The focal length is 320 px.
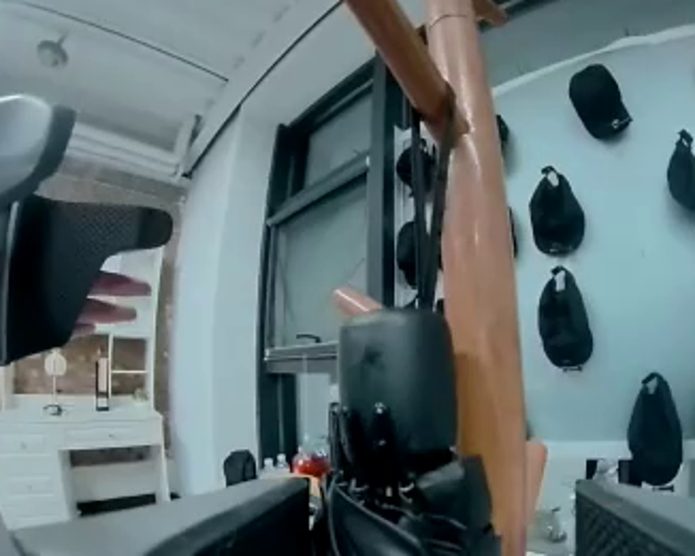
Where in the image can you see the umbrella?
[397,527]

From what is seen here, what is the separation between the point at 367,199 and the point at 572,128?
0.774 metres

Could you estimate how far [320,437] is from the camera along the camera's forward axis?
1665 millimetres

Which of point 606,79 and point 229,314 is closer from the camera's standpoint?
point 606,79

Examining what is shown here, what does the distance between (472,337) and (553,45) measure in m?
1.436

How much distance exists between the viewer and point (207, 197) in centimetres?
221.1

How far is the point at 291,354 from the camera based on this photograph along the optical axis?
1.561m

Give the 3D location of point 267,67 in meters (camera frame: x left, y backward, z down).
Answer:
(0.509, -1.806, -1.228)

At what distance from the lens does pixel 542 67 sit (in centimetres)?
97.0

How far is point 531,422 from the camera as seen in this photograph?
28.88 inches

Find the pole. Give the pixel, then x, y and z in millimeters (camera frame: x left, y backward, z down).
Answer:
[489, 335], at (-54, -113, 21)

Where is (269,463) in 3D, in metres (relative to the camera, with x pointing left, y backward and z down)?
(0.468, -1.620, 0.989)

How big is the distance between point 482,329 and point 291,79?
2104 mm

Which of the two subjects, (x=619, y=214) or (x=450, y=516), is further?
(x=619, y=214)

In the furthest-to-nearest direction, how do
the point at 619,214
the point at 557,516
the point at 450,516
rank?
the point at 557,516, the point at 619,214, the point at 450,516

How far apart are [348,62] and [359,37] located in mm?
173

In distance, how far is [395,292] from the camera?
115.6cm

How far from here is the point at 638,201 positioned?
622mm

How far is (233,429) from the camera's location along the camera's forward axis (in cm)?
162.5
